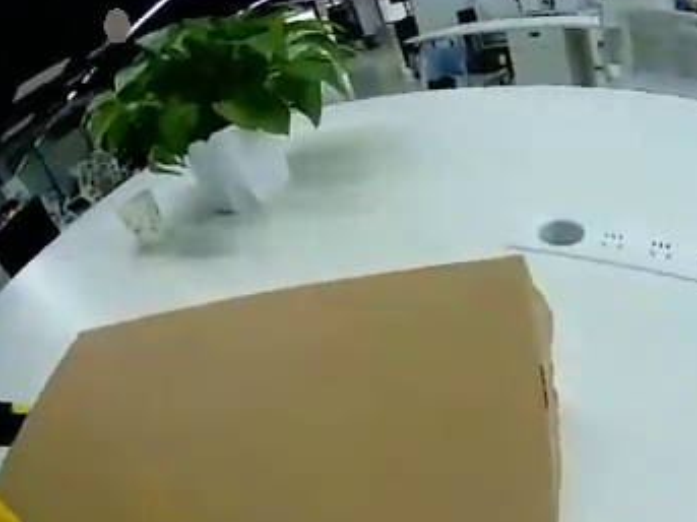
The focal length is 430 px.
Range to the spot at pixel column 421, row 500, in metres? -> It's 0.092 metres away.
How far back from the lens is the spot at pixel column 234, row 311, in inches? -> The depth is 7.9 inches.
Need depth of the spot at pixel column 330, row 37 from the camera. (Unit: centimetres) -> Somewhere near 54.9 centimetres.
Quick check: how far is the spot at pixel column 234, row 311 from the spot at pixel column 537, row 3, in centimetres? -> The distance is about 543.8 centimetres.
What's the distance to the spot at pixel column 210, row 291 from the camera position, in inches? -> The depth is 17.5 inches.
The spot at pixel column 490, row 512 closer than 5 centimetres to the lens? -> no
